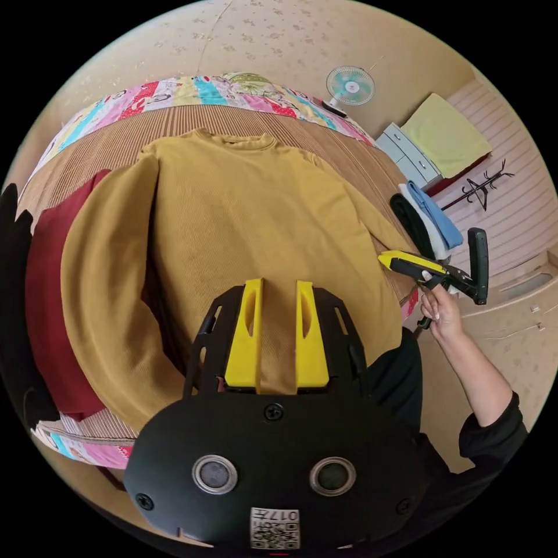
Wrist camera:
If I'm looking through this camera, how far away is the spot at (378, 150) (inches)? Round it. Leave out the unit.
30
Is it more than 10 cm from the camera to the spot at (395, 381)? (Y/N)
Y.
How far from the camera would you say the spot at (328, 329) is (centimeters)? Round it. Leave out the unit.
8
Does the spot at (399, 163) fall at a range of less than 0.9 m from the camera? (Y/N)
N.
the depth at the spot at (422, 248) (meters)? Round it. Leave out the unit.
0.50
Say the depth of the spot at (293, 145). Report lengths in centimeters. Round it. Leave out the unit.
40
